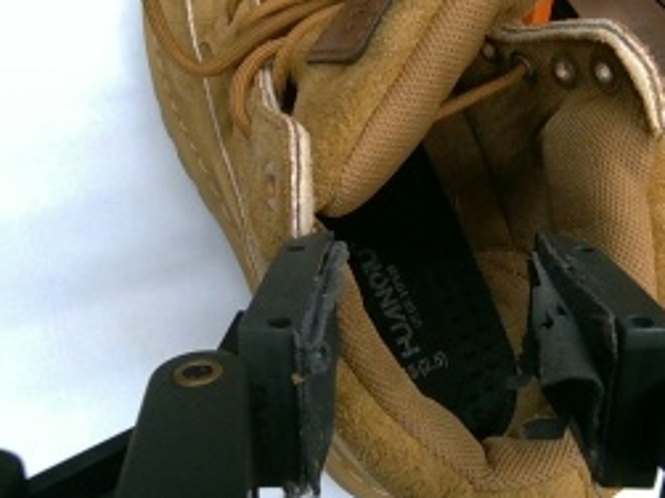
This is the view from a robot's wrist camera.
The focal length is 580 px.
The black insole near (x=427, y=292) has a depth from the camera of 0.198 m.
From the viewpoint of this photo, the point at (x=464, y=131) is 0.194 m away.
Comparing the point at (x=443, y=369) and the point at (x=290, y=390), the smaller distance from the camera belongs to the point at (x=290, y=390).
